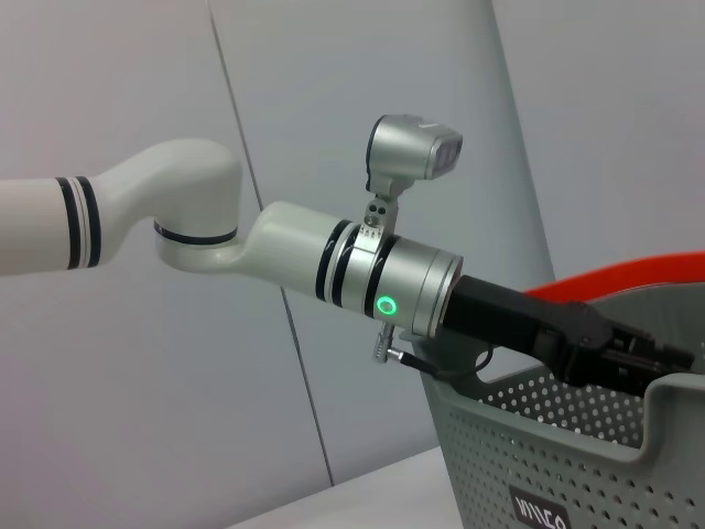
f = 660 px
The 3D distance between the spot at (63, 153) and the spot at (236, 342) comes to 284 mm.
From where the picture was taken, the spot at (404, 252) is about 457 mm away.
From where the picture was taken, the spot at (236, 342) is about 795 mm away.
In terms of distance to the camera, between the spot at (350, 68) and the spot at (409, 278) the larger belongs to the spot at (350, 68).
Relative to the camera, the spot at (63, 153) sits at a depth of 738 mm.
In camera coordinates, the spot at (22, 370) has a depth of 725 mm.
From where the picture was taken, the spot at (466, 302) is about 452 mm away.
